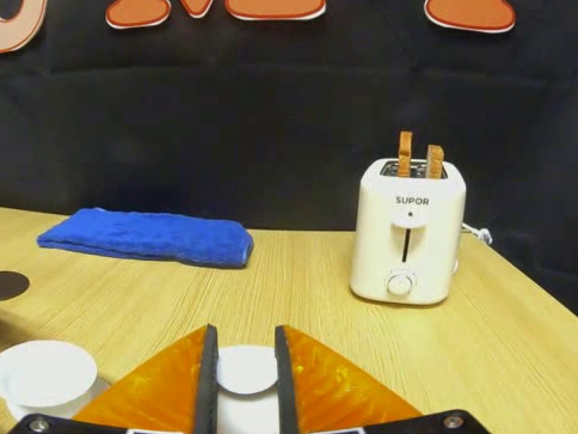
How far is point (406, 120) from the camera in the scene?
56.3 centimetres

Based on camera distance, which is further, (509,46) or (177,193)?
(177,193)

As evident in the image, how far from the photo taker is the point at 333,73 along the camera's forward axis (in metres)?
0.548

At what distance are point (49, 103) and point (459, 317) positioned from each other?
808 mm

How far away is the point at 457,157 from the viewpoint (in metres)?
0.573

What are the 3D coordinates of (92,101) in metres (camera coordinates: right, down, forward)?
(-0.366, -0.239, 0.616)

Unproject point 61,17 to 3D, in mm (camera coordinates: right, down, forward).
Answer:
(-433, -425, 543)

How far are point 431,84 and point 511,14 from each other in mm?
189

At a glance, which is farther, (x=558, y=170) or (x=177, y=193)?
(x=177, y=193)

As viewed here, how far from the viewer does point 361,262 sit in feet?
1.486

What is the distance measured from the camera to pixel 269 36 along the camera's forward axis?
533mm

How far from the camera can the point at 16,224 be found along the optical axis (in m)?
0.657

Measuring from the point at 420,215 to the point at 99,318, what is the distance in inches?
15.20

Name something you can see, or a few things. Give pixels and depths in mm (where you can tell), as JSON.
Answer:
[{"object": "wooden table", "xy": [524, 368], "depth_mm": 294}, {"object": "cream toaster", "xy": [406, 230], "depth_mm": 400}, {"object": "white teacup lid", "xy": [247, 373]}, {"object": "folded blue cloth", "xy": [147, 238], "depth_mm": 603}]

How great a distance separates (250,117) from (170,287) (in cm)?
32.7

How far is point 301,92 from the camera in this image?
0.570 m

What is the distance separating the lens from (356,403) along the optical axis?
101mm
